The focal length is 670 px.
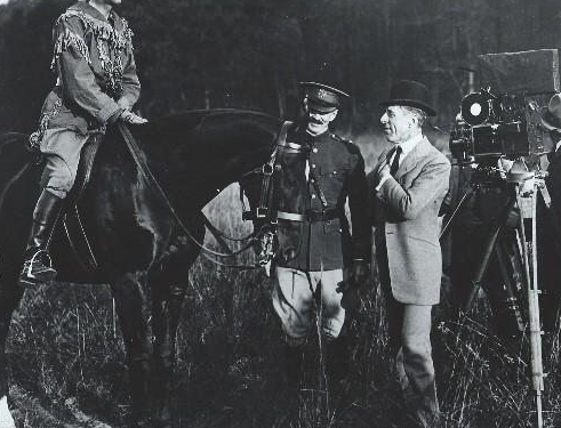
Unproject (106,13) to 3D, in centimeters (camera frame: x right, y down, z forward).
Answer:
(-115, -133, 441)

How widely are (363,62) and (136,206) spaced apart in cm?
455

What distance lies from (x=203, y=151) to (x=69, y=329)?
260 centimetres

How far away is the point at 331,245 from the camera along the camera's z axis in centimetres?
420

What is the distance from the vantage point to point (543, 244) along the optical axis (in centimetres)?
457

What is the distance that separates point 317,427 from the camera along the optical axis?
3.97m

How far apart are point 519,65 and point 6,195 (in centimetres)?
360

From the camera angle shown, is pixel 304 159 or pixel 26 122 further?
pixel 26 122

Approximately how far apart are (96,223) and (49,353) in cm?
182

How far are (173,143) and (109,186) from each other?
19.1 inches

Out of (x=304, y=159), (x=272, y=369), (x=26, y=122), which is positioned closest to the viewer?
(x=304, y=159)

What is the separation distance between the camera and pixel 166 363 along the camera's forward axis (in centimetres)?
430

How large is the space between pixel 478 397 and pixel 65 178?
2.84 metres

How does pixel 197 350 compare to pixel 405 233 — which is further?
pixel 197 350

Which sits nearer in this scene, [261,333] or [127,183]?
[127,183]

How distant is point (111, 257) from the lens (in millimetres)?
4192

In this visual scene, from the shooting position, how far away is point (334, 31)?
24.8 feet

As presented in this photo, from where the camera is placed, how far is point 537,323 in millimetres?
3627

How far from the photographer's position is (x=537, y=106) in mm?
3963

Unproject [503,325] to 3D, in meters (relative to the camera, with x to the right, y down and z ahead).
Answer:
(1.52, 0.77, 4.56)

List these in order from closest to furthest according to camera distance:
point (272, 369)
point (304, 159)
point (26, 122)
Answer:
point (304, 159) → point (272, 369) → point (26, 122)

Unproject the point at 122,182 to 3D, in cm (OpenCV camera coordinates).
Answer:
(-98, -20, 412)

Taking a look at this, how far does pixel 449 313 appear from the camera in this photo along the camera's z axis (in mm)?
4975
